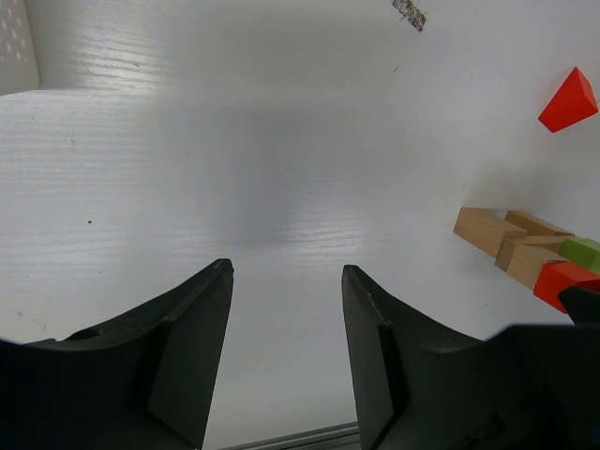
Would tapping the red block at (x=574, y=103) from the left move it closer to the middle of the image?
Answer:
no
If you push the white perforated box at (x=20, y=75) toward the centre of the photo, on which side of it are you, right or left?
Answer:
left
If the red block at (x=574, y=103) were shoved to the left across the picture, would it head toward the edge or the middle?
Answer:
the middle
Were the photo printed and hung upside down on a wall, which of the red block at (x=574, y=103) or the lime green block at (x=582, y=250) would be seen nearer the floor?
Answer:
the red block
